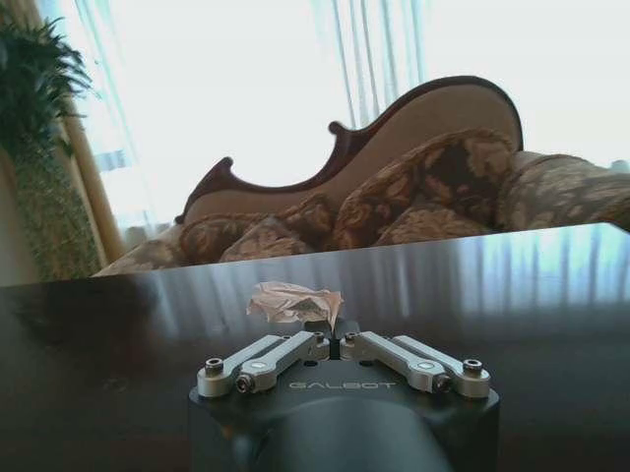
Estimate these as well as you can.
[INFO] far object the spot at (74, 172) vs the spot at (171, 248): The spot at (74, 172).
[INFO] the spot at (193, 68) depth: 2.31 m.
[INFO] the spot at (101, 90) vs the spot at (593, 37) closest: The spot at (593, 37).
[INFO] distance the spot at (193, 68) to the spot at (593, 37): 2.21 m.
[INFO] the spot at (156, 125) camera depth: 2.45 m.
